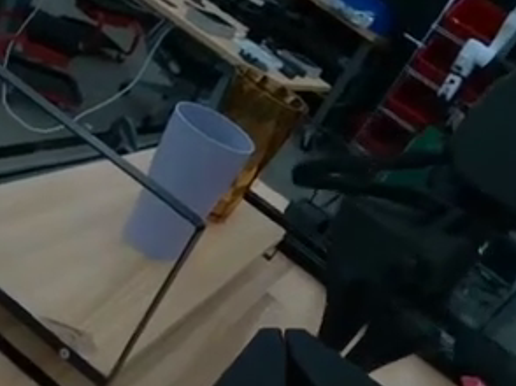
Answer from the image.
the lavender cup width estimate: 3 inches
